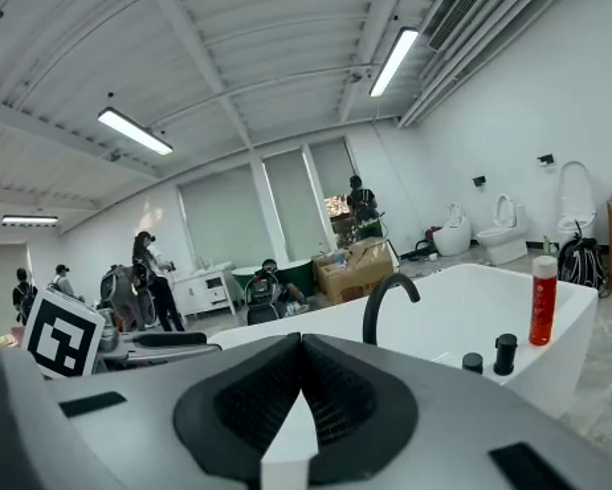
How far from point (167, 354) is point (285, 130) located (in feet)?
11.985

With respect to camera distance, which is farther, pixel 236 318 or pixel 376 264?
pixel 236 318

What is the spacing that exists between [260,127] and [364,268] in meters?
2.749

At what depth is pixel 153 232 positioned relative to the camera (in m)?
3.246

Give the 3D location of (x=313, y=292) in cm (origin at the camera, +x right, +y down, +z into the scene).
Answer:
(11.5, 73.3, 306.7)

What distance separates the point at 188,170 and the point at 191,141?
76.7 centimetres

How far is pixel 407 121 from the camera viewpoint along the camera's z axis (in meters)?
3.135

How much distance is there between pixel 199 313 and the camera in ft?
10.692

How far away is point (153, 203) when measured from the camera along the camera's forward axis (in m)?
3.232

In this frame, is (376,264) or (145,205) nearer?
(376,264)

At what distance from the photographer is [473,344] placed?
794 mm

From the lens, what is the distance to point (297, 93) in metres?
2.342

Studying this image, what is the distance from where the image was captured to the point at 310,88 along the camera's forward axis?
2296 mm

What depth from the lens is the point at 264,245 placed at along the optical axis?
348.1cm

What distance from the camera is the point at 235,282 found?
3.277 metres

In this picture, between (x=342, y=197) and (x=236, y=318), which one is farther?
(x=342, y=197)

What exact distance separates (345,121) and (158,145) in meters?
2.956

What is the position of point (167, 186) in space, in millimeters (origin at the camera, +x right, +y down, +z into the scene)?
(-2636, -1104, 3234)

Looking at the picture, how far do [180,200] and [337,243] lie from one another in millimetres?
3062

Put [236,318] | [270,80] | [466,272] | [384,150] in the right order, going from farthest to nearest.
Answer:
[384,150] > [236,318] > [270,80] > [466,272]

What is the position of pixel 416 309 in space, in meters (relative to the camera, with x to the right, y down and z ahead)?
(0.564, 0.331, 0.931)

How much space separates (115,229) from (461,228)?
21.120 feet

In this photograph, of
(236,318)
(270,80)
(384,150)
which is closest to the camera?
(270,80)
